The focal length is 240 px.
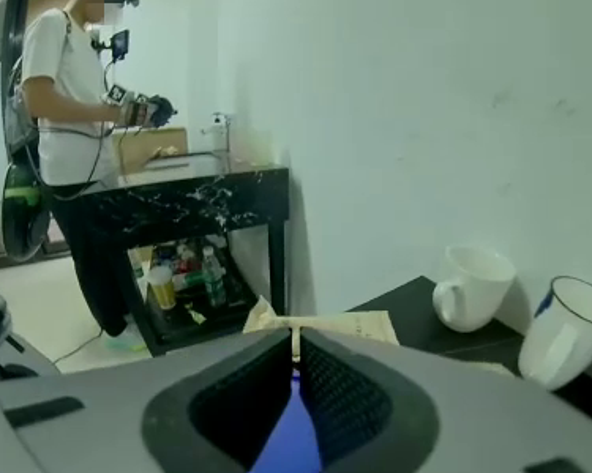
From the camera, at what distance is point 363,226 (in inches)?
16.90

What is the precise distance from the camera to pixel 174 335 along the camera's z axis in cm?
69.3

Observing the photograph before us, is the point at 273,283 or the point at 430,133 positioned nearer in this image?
the point at 430,133

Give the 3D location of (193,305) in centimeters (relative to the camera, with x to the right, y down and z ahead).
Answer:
(-36.5, 25.0, 80.7)

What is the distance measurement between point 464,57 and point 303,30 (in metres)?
0.407

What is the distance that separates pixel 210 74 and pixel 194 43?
0.233m

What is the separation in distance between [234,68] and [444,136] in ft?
3.496

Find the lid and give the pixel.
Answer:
(291, 439)

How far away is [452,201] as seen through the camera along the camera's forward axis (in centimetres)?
26.8

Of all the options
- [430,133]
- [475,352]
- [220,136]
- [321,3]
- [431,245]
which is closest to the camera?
[475,352]

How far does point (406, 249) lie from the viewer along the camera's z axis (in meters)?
0.351

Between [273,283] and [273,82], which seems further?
[273,283]

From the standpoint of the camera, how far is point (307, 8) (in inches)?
15.97

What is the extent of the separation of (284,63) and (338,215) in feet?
1.442

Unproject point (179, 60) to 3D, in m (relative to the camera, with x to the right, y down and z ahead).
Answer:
(-0.733, -1.084, 1.164)

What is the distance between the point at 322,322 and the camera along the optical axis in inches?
8.49

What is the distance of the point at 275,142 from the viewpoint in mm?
679

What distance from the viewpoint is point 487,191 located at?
0.741 feet
